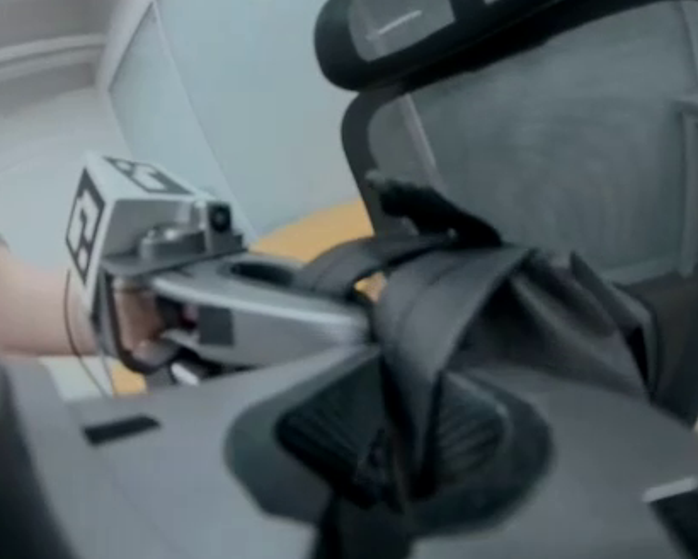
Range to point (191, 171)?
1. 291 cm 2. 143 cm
2
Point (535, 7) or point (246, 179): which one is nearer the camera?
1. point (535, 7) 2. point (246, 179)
1
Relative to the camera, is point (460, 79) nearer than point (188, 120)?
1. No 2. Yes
2
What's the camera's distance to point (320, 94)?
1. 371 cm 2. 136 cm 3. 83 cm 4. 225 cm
3
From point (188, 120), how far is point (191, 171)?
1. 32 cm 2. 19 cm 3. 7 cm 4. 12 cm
1
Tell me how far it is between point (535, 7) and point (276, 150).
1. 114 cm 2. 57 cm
1
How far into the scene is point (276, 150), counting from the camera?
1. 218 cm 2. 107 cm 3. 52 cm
2
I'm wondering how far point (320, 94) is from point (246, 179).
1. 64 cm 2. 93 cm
1
